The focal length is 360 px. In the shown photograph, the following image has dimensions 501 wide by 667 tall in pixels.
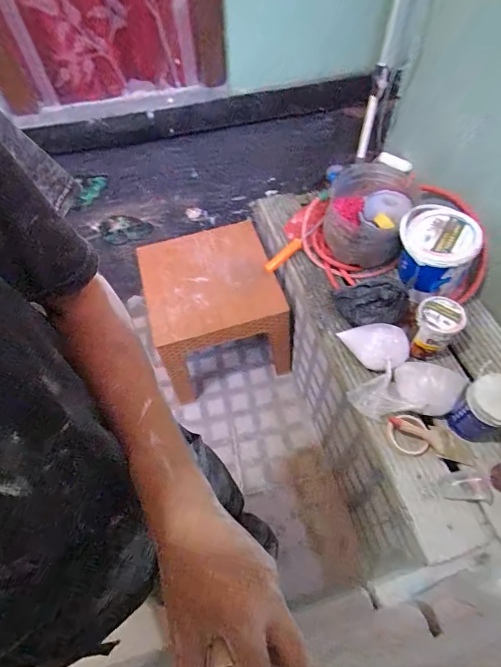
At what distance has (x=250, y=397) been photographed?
1.51m

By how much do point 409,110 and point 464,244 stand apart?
1.654 feet

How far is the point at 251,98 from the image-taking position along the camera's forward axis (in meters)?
1.03

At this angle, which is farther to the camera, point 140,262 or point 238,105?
point 140,262

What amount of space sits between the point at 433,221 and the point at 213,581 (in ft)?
3.15

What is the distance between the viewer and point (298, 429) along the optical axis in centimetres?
138.6

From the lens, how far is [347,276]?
3.687ft

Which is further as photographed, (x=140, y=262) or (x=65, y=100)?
(x=140, y=262)

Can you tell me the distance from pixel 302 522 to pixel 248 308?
751mm

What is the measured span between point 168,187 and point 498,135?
3.227ft

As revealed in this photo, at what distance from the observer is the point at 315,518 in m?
1.23

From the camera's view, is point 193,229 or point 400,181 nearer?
point 400,181

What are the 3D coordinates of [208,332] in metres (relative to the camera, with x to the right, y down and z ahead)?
(-0.132, -0.002, 1.149)

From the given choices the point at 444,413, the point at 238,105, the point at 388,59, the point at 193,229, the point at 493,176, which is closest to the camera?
the point at 444,413

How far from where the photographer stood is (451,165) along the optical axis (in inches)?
46.33

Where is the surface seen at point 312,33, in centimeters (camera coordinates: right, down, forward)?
(12.7, -61.7, 74.5)

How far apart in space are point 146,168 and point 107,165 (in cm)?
11.3

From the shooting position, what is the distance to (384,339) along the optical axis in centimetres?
88.3

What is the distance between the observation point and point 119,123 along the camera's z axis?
1014 millimetres

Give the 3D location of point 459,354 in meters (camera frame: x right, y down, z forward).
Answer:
(0.544, 0.055, 0.943)

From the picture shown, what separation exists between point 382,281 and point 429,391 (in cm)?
28.4

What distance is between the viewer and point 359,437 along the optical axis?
3.183 feet

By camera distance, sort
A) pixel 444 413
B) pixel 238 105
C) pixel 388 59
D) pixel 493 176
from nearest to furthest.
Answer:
1. pixel 444 413
2. pixel 388 59
3. pixel 238 105
4. pixel 493 176
